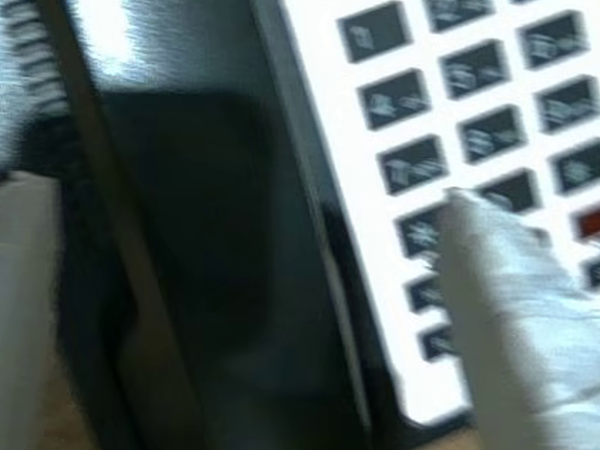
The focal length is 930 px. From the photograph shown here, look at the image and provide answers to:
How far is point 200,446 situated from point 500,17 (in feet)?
0.393

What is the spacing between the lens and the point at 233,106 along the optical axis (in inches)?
7.43

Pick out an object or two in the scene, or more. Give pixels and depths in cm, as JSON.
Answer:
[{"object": "keys", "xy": [473, 57], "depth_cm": 22.4}, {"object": "phone handset", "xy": [173, 200], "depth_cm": 18.7}]

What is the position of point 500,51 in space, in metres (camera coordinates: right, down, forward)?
(0.045, -0.040, 0.226)

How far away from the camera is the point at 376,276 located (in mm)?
222

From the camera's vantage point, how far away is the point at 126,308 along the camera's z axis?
0.207 meters

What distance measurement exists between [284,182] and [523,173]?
0.067 m

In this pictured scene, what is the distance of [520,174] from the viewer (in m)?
0.231

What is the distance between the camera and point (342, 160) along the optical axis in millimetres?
218

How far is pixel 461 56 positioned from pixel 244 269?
0.245 feet

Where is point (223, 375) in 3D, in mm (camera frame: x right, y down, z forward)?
(-17, 31, 193)

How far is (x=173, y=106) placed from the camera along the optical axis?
185mm

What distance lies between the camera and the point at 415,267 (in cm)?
22.5

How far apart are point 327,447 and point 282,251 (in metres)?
0.044

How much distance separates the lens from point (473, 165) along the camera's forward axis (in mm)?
227
